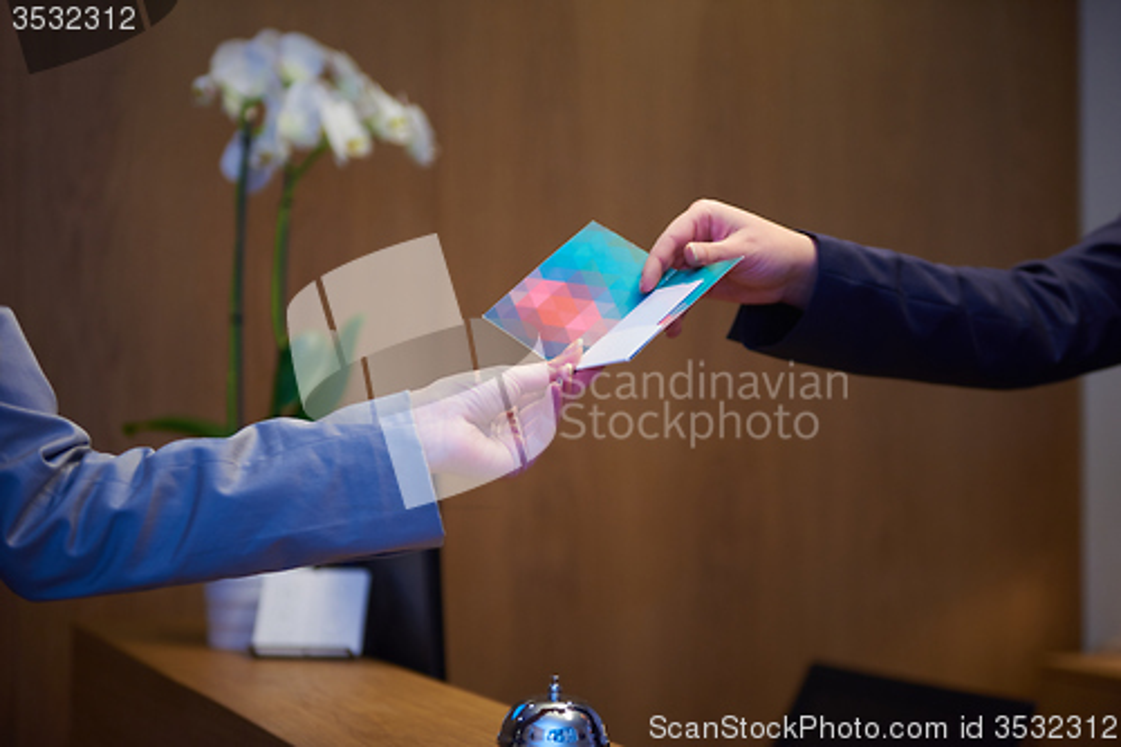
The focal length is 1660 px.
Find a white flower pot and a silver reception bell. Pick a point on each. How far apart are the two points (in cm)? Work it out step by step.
White flower pot: pixel (232, 613), depth ≈ 168.9 cm
Silver reception bell: pixel (552, 723), depth ≈ 111.3 cm
Difference in the image plane ≈ 32.9 cm
Depth difference = 168.9 − 111.3 = 57.6 cm
Distance = √(difference in the image plane² + depth difference²) = √(32.9² + 57.6²) = 66.3 cm
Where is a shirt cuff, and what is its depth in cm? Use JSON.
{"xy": [404, 449], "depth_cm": 113.4}
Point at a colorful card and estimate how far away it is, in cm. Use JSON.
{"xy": [597, 299], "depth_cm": 128.6}
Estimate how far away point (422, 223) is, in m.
2.276
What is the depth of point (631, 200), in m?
2.461
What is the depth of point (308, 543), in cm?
111.2
